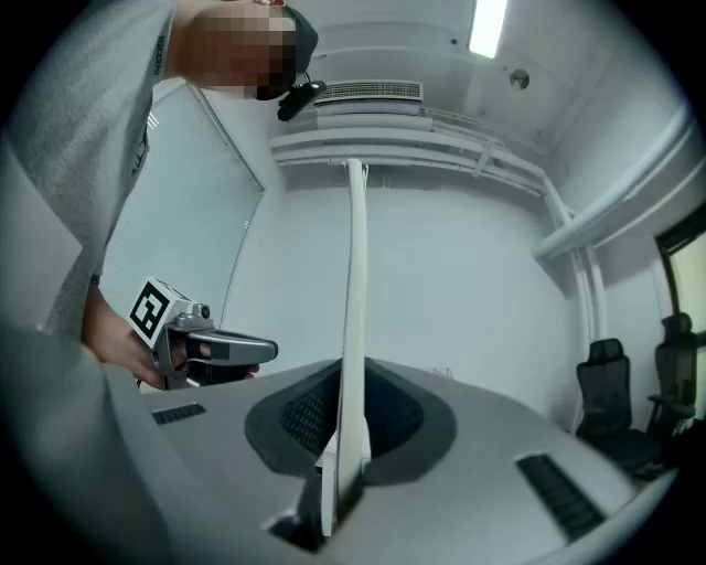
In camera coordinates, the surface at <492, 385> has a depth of 92.0 cm.
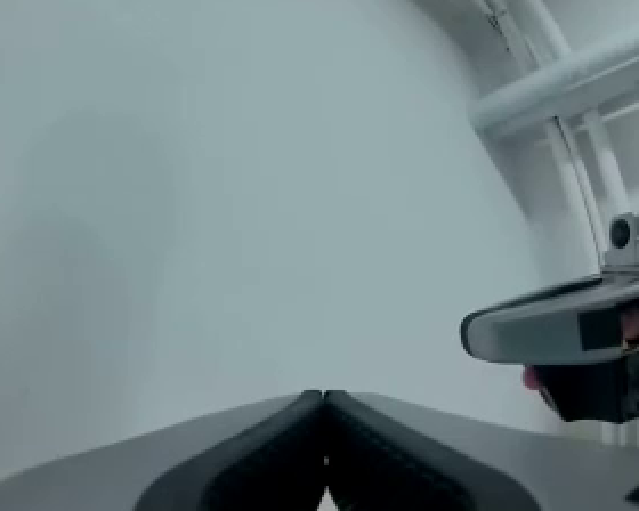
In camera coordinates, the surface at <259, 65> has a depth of 63.8 cm.
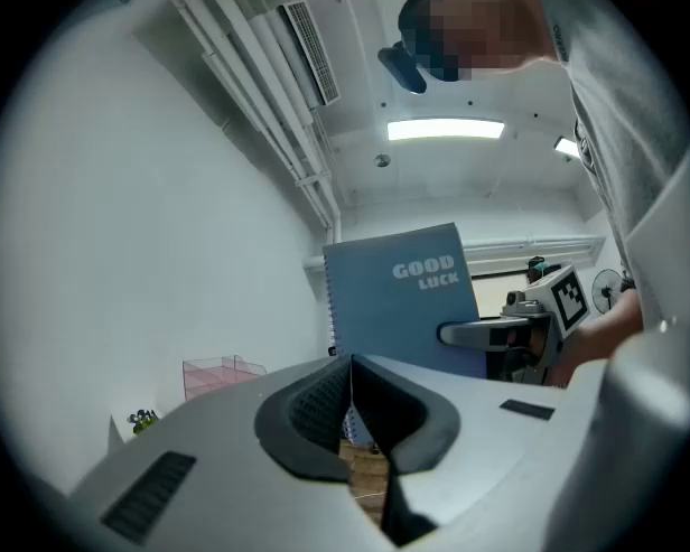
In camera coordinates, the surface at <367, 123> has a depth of 129.4 cm.
